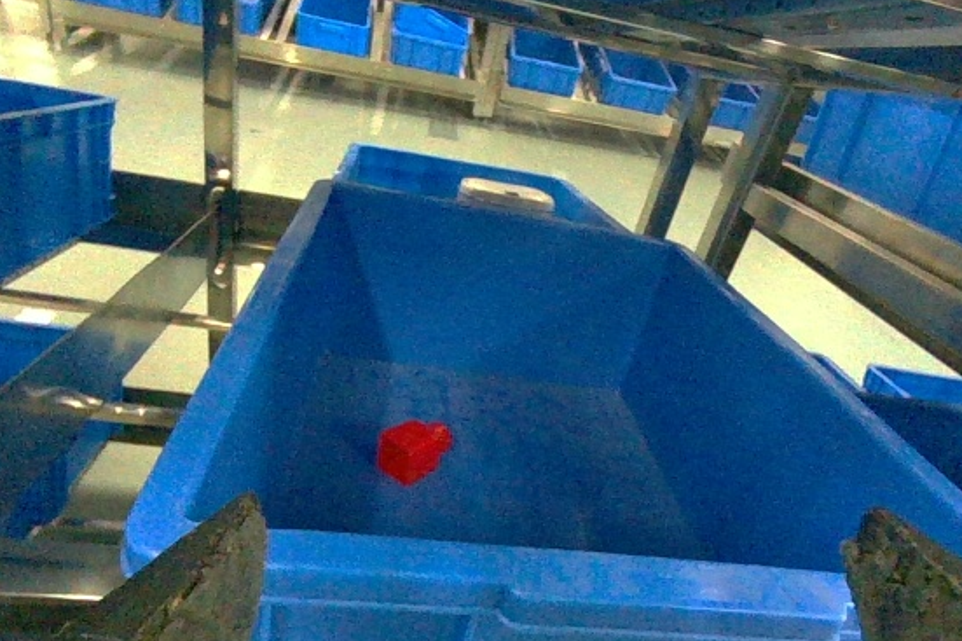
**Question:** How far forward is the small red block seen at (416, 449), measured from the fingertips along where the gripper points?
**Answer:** 0.342 m along the approach axis.

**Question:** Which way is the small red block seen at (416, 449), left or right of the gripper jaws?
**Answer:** Left.

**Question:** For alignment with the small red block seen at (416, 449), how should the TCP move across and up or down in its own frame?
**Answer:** Go 0.075 m to the left and 0.248 m down.

